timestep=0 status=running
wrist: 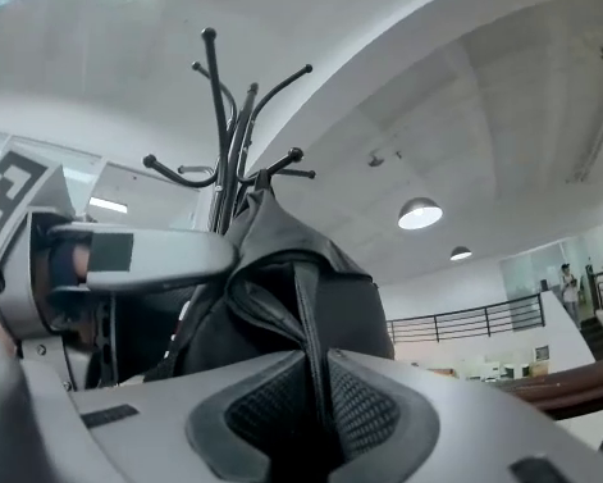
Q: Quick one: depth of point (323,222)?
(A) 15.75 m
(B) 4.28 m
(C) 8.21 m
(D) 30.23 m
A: (B) 4.28 m
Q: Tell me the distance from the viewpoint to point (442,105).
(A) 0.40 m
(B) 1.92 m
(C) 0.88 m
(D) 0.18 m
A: (B) 1.92 m
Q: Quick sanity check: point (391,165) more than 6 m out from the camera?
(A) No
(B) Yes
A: (A) No
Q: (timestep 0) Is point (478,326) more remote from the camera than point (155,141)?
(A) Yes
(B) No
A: (A) Yes
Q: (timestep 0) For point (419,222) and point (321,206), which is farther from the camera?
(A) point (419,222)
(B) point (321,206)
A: (B) point (321,206)
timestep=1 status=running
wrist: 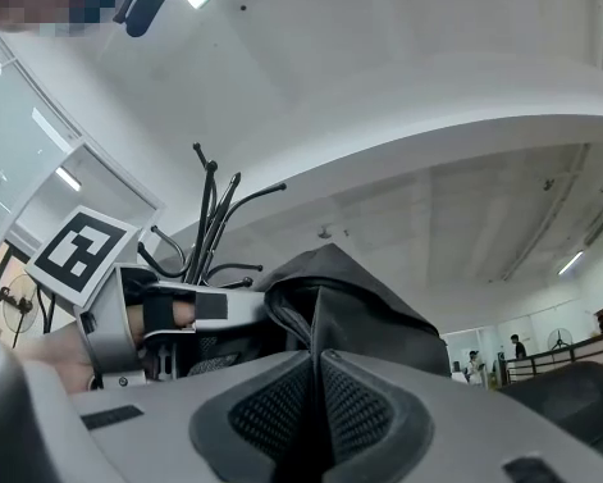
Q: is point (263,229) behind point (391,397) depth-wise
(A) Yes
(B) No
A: (A) Yes
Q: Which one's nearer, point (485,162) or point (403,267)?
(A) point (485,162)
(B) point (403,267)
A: (A) point (485,162)
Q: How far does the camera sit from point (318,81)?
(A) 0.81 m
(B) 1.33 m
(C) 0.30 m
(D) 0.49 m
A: (B) 1.33 m
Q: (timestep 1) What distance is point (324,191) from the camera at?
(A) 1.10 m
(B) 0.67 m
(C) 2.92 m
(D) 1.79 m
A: (A) 1.10 m
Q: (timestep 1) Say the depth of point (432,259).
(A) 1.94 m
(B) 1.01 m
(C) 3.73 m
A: (C) 3.73 m
